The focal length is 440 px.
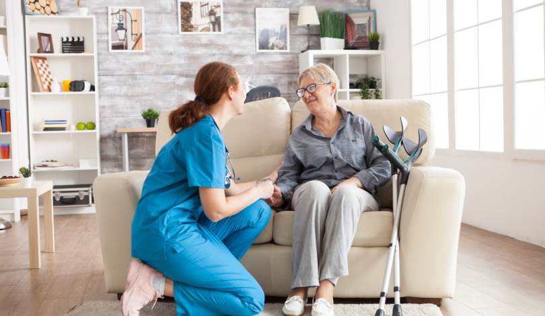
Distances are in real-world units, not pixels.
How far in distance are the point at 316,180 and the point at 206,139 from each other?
64 cm

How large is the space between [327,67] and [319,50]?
2.76 metres

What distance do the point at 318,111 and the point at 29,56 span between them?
11.5ft

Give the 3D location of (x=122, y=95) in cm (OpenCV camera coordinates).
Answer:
(-160, -67, 470)

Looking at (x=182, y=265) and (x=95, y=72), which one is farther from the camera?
(x=95, y=72)

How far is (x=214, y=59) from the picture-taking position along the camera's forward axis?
4.84m

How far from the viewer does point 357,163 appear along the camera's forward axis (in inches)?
82.4

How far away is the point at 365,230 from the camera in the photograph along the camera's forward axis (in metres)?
1.83

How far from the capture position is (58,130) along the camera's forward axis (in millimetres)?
4391

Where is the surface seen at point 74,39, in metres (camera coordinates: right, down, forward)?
(-2.03, -1.22, 4.49)

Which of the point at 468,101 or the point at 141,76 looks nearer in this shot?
the point at 468,101

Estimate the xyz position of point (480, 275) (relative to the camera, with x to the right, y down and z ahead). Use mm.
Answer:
(1050, 594, 2221)

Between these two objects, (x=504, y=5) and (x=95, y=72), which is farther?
(x=95, y=72)

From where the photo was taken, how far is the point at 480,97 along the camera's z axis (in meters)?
3.33

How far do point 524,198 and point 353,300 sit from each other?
5.40 ft

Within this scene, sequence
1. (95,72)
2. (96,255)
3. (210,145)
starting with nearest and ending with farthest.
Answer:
(210,145) < (96,255) < (95,72)

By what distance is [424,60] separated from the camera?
4.07 m

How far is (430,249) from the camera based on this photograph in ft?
5.90

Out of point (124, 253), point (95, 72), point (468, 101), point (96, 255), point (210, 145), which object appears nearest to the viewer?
point (210, 145)

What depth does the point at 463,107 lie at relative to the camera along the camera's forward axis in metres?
3.54

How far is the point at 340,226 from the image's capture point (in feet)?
5.60

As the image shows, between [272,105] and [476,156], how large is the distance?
1823mm

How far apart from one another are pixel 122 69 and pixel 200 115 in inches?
137
